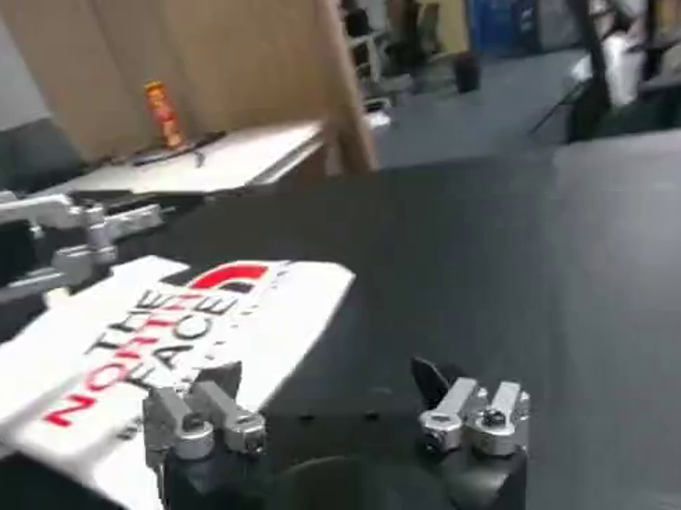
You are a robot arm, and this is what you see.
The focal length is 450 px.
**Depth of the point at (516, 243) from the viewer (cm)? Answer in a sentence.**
The distance between the lens and the point at (516, 243) is 40.7 cm.

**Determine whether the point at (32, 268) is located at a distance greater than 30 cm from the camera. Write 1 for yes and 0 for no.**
0

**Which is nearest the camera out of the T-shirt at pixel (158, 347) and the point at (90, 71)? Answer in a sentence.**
Of the point at (90, 71) and the T-shirt at pixel (158, 347), the one nearer the lens is the T-shirt at pixel (158, 347).

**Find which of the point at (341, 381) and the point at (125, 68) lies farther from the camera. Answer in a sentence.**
As for the point at (341, 381) and the point at (125, 68), the farther away is the point at (125, 68).

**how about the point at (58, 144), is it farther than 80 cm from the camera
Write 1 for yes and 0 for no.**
1

